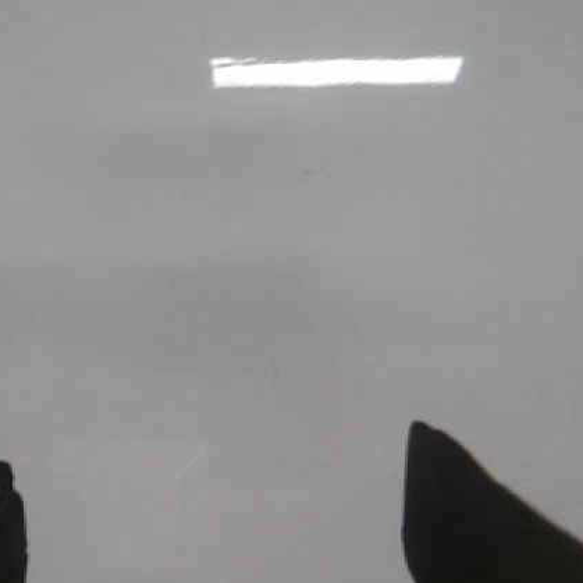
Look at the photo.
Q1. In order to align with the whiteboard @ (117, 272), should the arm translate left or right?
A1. left

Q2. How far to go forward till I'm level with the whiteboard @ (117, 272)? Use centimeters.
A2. 23.1 centimeters

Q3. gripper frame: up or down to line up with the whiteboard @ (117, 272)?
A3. down

